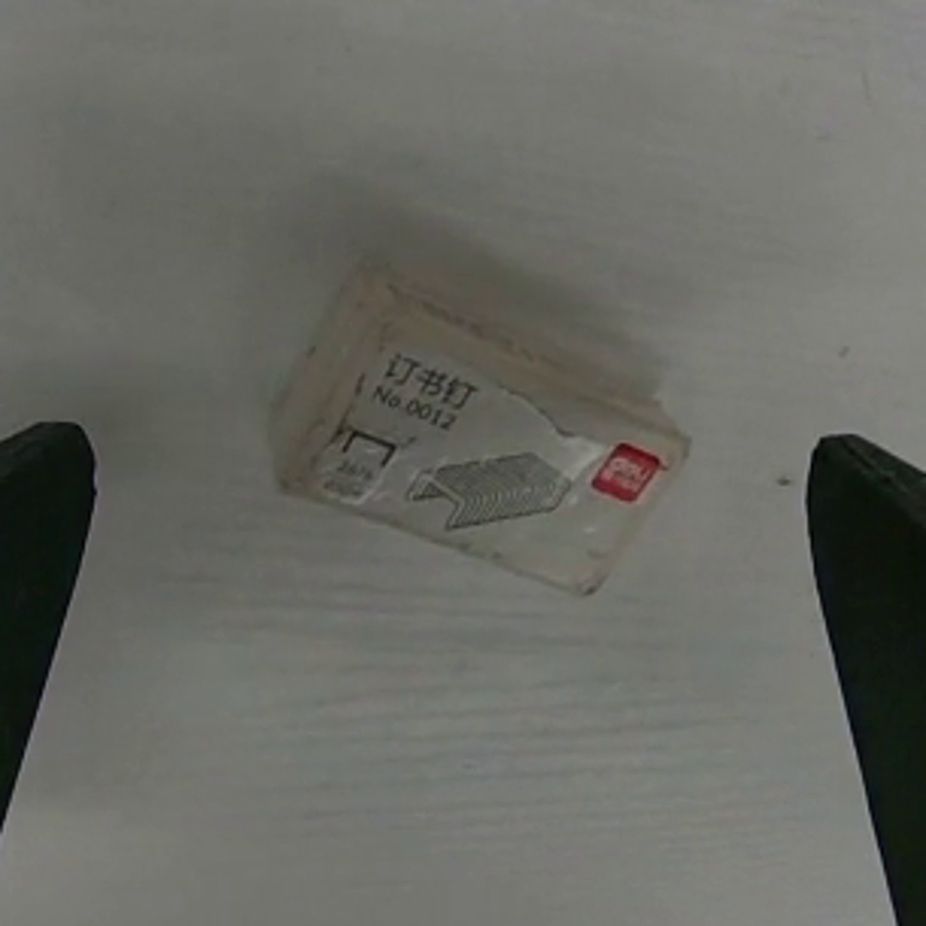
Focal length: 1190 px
true length of the box (meters) = 0.06
the box - width (meters) = 0.03
lens-to-box distance (meters) = 0.17
